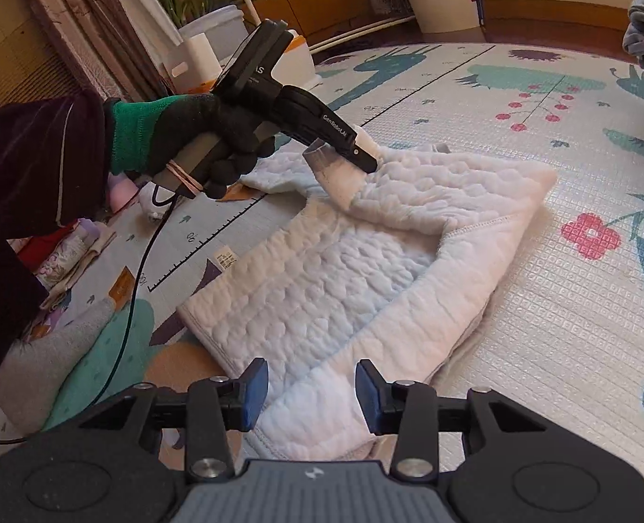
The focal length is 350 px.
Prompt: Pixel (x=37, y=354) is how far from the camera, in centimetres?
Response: 33.3 centimetres

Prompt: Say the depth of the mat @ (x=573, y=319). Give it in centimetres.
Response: 20.1 centimetres

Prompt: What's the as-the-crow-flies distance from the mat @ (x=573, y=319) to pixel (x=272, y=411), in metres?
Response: 0.220 metres

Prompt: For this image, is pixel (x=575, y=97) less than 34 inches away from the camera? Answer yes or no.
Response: Yes

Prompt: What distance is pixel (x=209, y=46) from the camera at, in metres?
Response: 0.721 metres

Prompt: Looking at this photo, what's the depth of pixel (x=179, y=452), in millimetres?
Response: 240 millimetres

